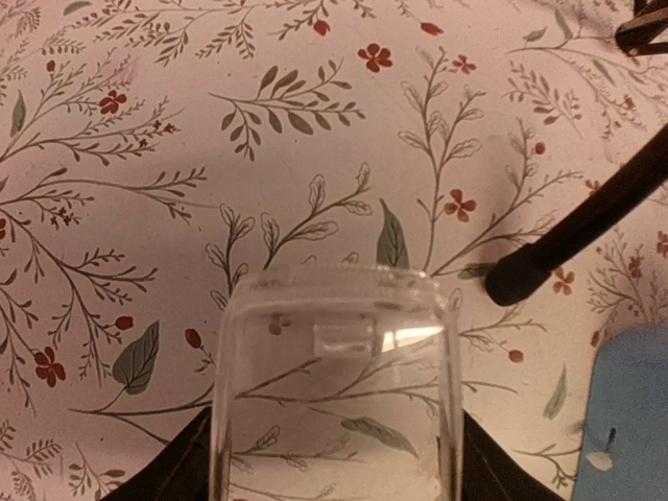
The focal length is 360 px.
In this image, is pixel (x=566, y=323) over 300mm away from the camera?
Answer:
No.
I want to know how far pixel (x=95, y=484) is from the camera. (Unit: millimetres)
Answer:
About 111mm.
In this image, which is closer: pixel (x=148, y=408) or pixel (x=228, y=30)?
Answer:
Pixel (x=148, y=408).
Please tell me the depth of pixel (x=343, y=115) as seen from the camera. (Unit: millimetres)
Answer:
About 144mm.
Less than 300mm from the camera: is that where pixel (x=427, y=397) is?
Answer:
Yes.
I want to know how far pixel (x=556, y=398) is from the camera. (Unit: millimetres)
Answer:
About 131mm.
From pixel (x=95, y=484), how far is pixel (x=556, y=398) in millimetres?
Answer:
About 214mm.
